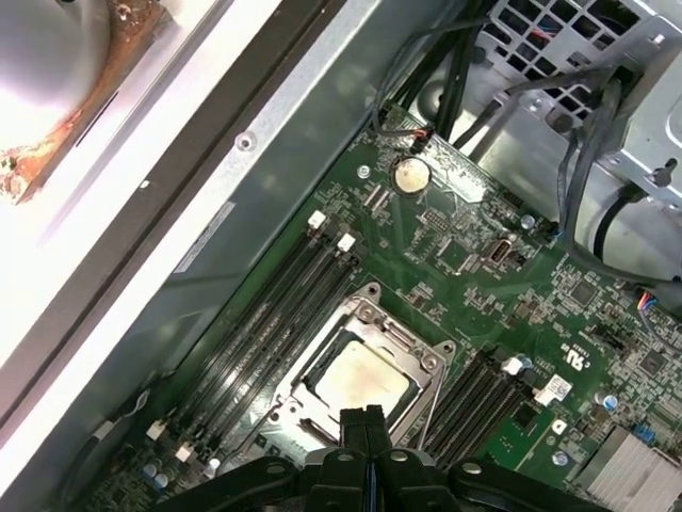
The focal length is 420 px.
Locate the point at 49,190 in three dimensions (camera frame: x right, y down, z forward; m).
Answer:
(-0.188, -0.045, 0.271)

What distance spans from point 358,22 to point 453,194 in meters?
0.163

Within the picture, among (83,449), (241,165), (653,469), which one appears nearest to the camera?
(241,165)

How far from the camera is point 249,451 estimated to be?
0.247 metres

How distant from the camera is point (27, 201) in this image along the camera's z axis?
271 millimetres

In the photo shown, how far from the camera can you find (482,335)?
0.812ft

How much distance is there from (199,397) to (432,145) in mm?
200

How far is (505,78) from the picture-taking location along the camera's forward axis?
0.266m

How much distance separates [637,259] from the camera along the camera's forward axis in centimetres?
26.0

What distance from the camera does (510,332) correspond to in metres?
0.248

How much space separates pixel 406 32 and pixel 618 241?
18.2cm

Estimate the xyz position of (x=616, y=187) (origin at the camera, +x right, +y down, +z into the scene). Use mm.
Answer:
(173, -46, 261)

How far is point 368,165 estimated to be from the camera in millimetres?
249

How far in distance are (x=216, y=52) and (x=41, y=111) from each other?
0.113 metres

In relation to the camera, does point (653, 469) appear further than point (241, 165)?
Yes

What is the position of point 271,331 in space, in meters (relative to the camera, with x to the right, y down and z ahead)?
(-0.039, 0.041, 0.245)

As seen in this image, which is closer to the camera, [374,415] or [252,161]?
[252,161]

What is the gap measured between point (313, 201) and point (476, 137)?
111 millimetres

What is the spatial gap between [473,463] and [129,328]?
9.4cm

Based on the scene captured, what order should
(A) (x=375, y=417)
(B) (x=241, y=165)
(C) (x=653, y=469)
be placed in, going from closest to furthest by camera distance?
(B) (x=241, y=165), (A) (x=375, y=417), (C) (x=653, y=469)

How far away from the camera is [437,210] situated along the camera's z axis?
248 millimetres

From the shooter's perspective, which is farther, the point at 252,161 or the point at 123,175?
the point at 123,175

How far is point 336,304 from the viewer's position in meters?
0.247
